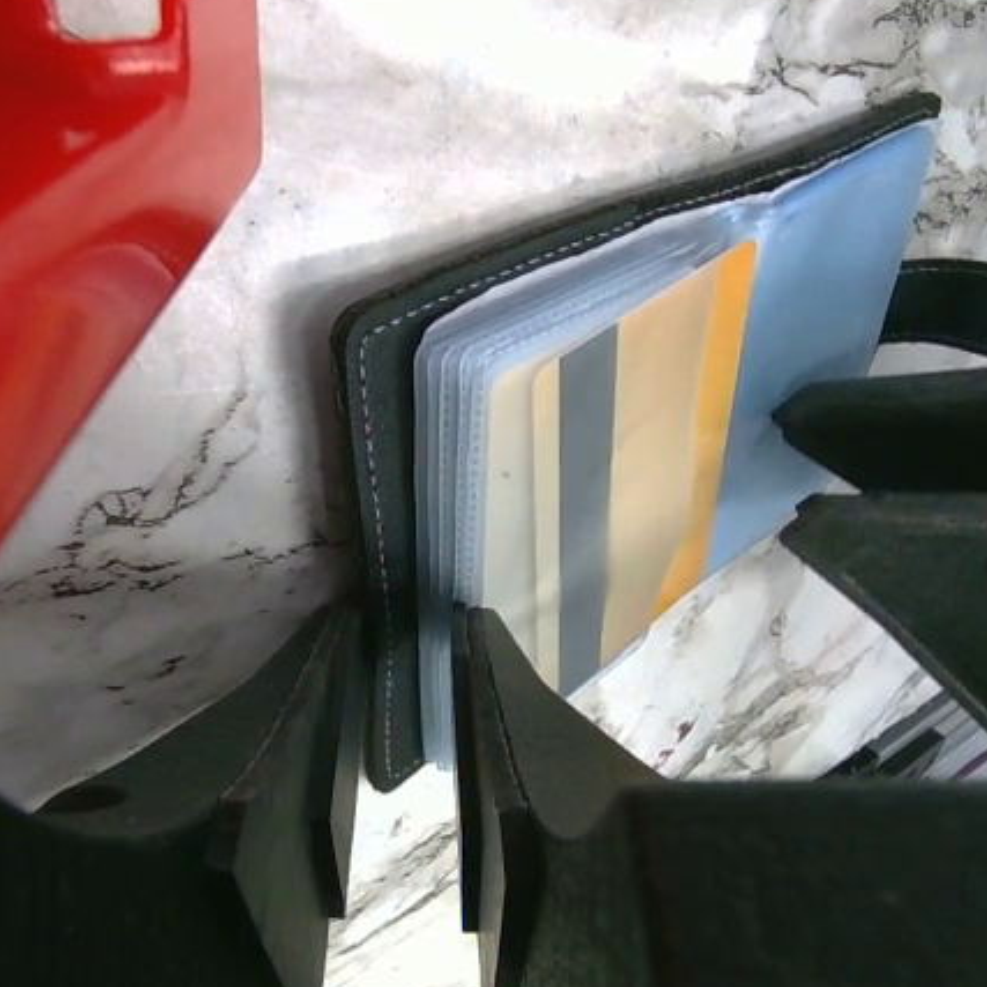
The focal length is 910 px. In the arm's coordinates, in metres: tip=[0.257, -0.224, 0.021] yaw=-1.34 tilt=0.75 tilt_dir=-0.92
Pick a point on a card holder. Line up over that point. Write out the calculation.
Card holder: at (976, 306)
Going straight down, the gripper lands at: (406, 627)
Offset right in the image ≈ 0.161 m
Offset up in the image ≈ 0.020 m
Image right, in the arm's axes = (cos(yaw), sin(yaw)) = (cos(-1.34), sin(-1.34)) = (0.229, -0.973)
Image up, in the arm's axes = (-sin(yaw), cos(yaw)) = (0.973, 0.229)
Move = offset right × image right + offset up × image up = 0.161 × (0.229, -0.973) + 0.020 × (0.973, 0.229) = (0.056, -0.152) m
New position = tip + move = (0.257, -0.224) + (0.056, -0.152) = (0.313, -0.376) m
Length of the move = √(0.056² + (-0.152)²) = 0.162 m
Lined up before moving (within 0.02 m)? 0.162 ≥ 0.02, so no
